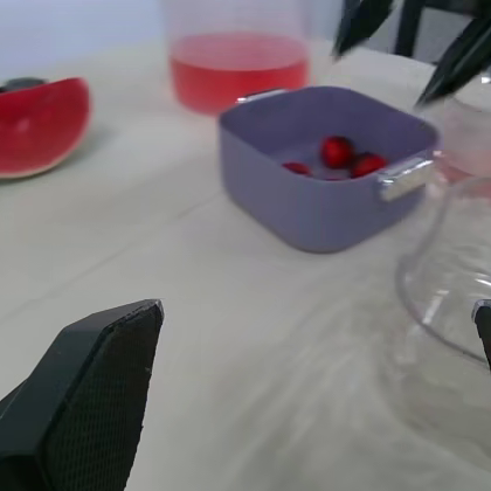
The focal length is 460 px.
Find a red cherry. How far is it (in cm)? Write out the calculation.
Pixel: (337, 152)
Edge pixels: (320, 152), (354, 152)
Span in the image = 354 - 320 = 34 px
Physical span: about 3.0 cm
Depth = focal length * physical span / span in the image = 460 * 3.0 / 34 = 40.6 cm
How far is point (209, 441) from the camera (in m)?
0.216
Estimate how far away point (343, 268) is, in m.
0.314
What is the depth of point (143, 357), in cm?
8.6
